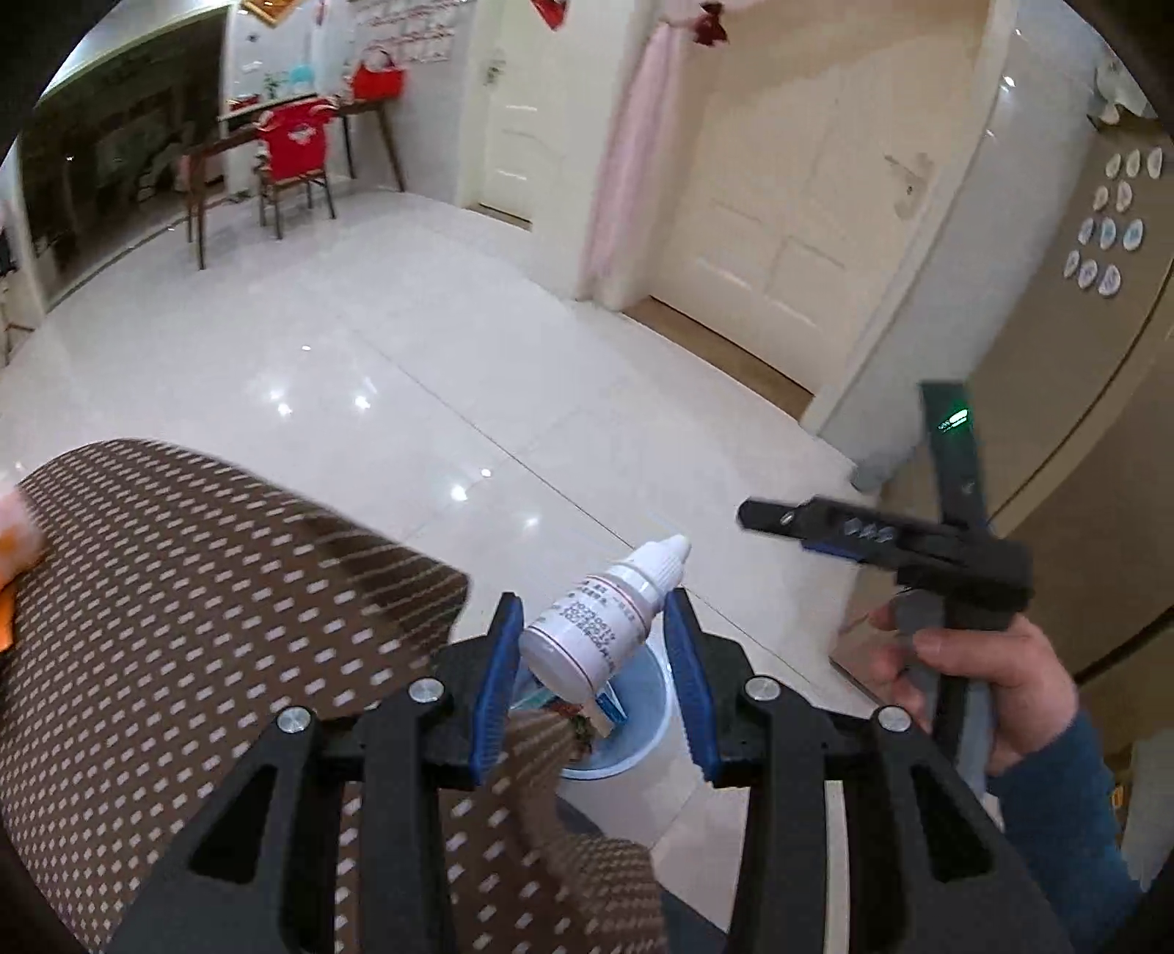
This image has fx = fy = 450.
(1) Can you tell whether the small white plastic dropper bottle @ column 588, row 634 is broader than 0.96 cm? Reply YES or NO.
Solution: YES.
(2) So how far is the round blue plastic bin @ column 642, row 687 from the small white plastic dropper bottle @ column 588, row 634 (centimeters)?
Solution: 63.6 cm.
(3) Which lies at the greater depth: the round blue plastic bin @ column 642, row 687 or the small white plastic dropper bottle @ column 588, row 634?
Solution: The round blue plastic bin.
